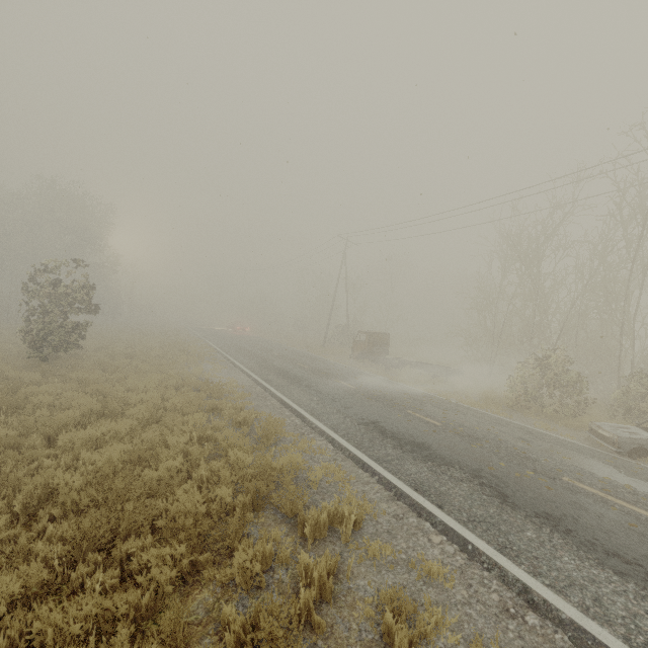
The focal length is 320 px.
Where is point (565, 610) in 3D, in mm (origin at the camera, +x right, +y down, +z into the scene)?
(2879, 3411, 3863)

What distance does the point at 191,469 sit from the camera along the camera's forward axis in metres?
6.73

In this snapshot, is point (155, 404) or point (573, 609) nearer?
point (573, 609)

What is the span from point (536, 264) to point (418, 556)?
1927 centimetres

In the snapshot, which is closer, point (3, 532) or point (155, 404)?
point (3, 532)

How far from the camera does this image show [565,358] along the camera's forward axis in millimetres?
13367

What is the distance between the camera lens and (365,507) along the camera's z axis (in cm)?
578

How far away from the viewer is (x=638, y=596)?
13.4 feet

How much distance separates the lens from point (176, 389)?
13133 mm

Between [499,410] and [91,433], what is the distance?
13.7 meters

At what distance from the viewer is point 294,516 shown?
544 cm

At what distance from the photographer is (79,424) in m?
8.56

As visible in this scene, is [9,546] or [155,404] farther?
[155,404]

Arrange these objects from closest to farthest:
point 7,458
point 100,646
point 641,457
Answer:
1. point 100,646
2. point 7,458
3. point 641,457

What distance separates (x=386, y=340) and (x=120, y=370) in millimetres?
17493

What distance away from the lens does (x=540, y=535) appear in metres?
5.16

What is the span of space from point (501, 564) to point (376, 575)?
180cm

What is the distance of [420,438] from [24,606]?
26.2 feet

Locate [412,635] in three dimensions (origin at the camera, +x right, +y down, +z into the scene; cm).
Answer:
(90, 317, 330)

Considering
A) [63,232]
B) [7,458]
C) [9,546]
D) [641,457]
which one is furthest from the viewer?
[63,232]

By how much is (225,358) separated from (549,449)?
1774 cm

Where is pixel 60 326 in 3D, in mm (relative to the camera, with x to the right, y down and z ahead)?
(-11550, 111, 14188)

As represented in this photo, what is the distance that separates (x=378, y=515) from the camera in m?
5.67
